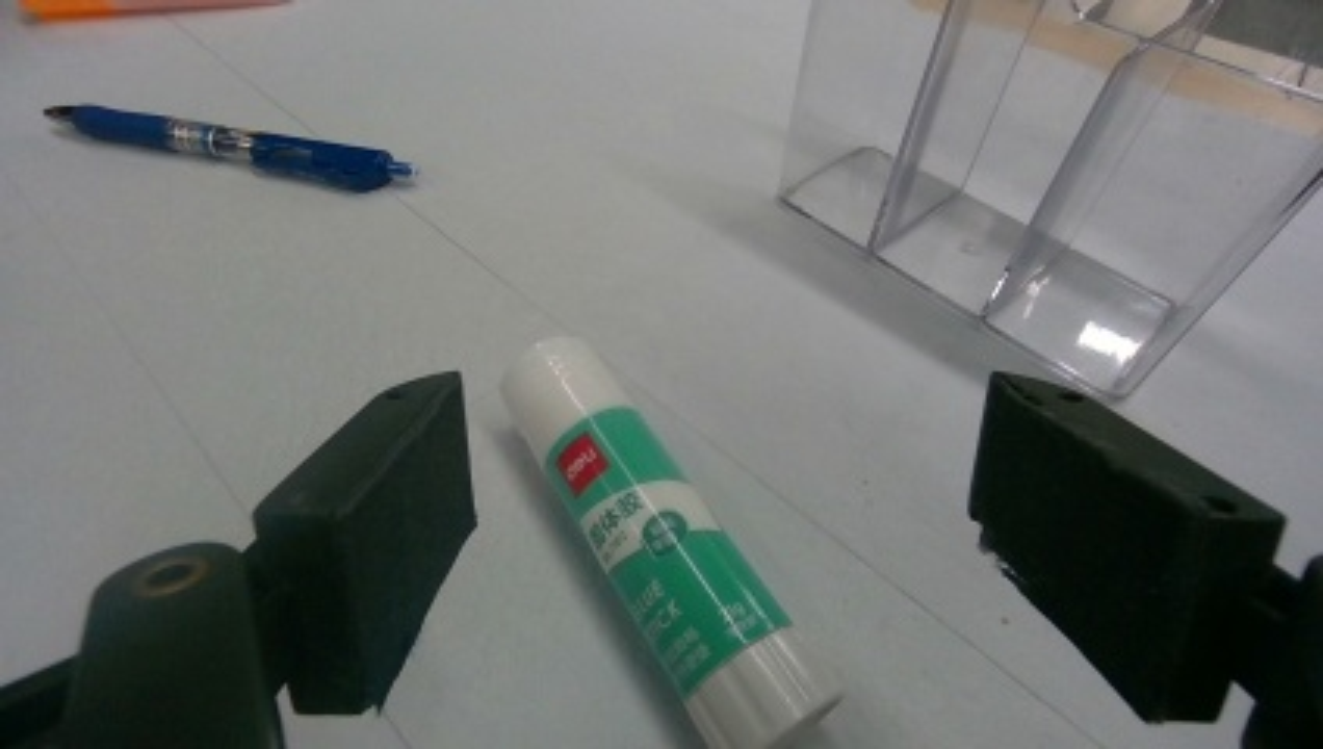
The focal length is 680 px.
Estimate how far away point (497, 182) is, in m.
0.25
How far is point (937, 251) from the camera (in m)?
0.20
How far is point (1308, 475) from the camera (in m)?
0.17
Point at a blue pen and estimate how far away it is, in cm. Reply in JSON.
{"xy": [235, 145], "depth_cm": 24.4}
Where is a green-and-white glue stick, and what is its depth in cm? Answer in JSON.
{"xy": [672, 547], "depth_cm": 12.8}
